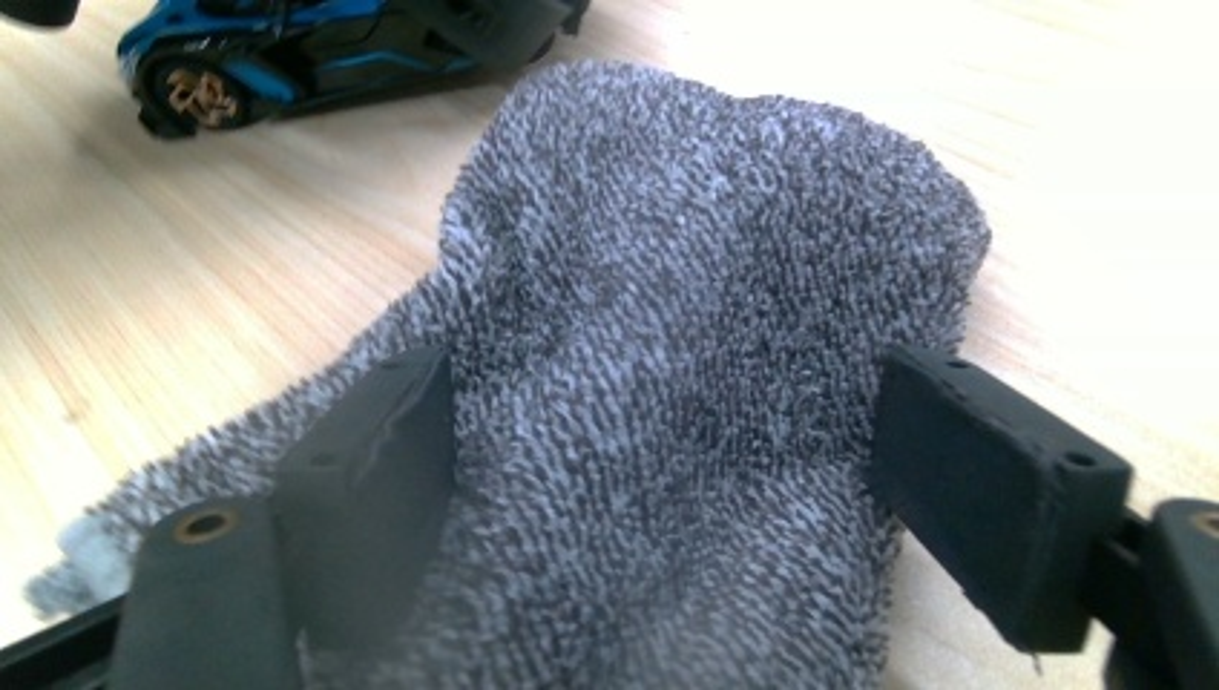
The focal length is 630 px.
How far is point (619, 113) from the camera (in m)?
0.109
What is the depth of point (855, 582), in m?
0.081
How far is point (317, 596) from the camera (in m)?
0.063
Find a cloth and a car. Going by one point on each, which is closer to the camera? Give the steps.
Cloth: pixel (691, 288), depth ≈ 9.6 cm
Car: pixel (288, 56), depth ≈ 16.7 cm
Compare the depths: 9.6 < 16.7
Answer: cloth
